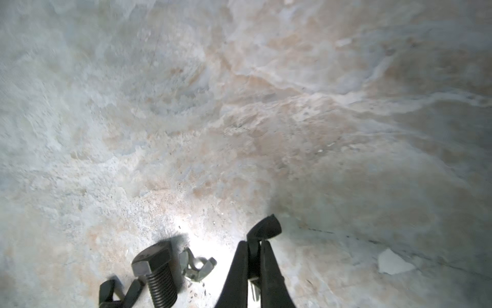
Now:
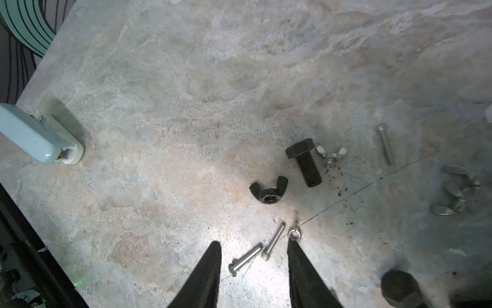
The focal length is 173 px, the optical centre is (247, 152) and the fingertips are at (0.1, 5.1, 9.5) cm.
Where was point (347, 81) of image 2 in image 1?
[232, 172]
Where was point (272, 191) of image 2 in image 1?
[115, 305]
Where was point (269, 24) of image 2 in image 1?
[158, 70]
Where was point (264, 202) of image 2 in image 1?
out of view
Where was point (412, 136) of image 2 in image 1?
[290, 266]
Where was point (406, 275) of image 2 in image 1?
out of view
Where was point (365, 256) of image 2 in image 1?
out of view
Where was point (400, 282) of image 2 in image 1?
out of view
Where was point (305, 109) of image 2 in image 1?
[179, 197]
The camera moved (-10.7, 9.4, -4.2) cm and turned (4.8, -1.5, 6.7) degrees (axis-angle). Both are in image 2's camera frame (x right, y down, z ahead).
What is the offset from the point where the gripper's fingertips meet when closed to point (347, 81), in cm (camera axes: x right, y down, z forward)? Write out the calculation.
Match in image 1: (232, 172)
Lens distortion: small
Corrected for the turn = (232, 172) rotated by (-4.8, 1.5, -6.7) degrees = (240, 188)
Disparity in x = 240 - 347 = -107 px
Pixels from centre = 240 - 247 = -7 px
Depth = (focal length * move right - pixels from centre * move ahead) / disparity = (173 * (-10.7) - (-7) * (-4.2)) / (-107) = (-1851.1 - 29.4) / (-107) = -1880.5 / (-107) = 17.6 cm
Right of the camera ≈ 10.1 cm
Down from the camera ≈ -6.8 cm
Offset = (right, down, depth) - fingertips = (10.1, -6.8, 17.6) - (0.1, 5.1, 9.5) = (10.0, -11.9, 8.1) cm
Between the fingers? no
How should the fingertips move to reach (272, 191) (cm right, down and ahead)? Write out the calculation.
Match in image 1: (115, 305)
Lens distortion: small
Corrected for the turn = (115, 305) rotated by (-4.8, 1.5, -6.7) degrees = (132, 345)
Disparity in y = 345 - 191 = 154 px
Pixels from centre = 345 - 152 = 193 px
Depth = (focal length * move down - pixels from centre * move ahead) / disparity = (173 * 9.4 - 193 * (-4.2)) / 154 = (1626.2 - (-810.6)) / 154 = 2436.8 / 154 = 15.8 cm
Right of the camera ≈ 2.3 cm
Down from the camera ≈ 3.3 cm
Offset = (right, down, depth) - fingertips = (2.3, 3.3, 15.8) - (0.1, 5.1, 9.5) = (2.2, -1.8, 6.3) cm
Between the fingers? no
